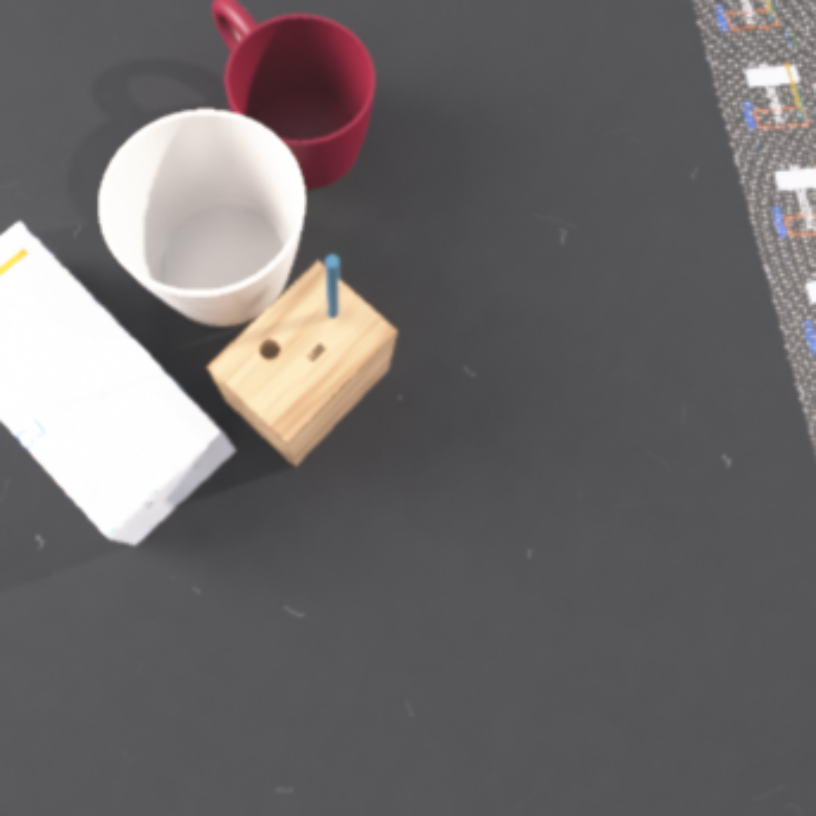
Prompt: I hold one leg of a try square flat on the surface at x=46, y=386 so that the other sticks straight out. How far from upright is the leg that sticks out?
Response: 0 deg.

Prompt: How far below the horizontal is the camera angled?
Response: 77 deg.

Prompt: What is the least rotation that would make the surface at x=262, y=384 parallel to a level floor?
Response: 0 deg.

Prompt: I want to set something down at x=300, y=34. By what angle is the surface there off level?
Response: 87 deg.

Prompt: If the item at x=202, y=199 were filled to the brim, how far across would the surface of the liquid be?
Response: 3 inches.

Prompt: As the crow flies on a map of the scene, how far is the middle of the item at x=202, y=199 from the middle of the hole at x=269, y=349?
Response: 3 inches.

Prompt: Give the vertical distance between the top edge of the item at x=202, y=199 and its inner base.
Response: 3 inches.

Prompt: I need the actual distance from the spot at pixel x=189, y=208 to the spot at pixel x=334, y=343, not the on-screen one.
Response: 5 inches.

